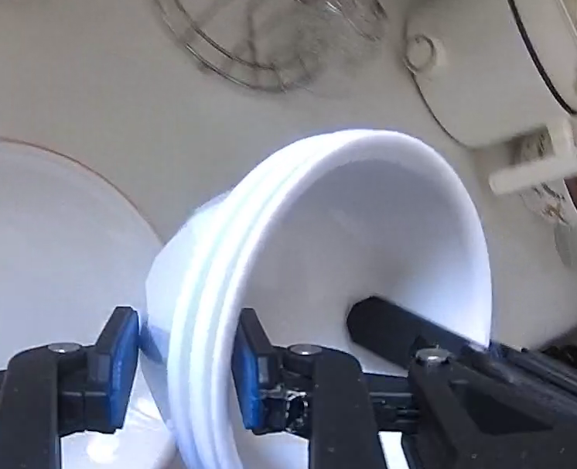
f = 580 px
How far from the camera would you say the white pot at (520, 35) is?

44.7cm

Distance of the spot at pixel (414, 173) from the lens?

17.6cm

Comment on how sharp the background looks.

The background looks soft and somewhat blurry, with little fine detail visible.

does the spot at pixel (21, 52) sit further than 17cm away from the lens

yes

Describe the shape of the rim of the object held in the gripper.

The rim is round, appearing as an oval because it is tilted.

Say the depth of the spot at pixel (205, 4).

38.5cm

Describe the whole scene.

A black gripper with blue on its fingertips holds a white bowl or cup by its side above a pale surface. A large white round dish lies at the left, and a wire object sits at the top. A white object with a dark cord nearby is partly visible at the top right.

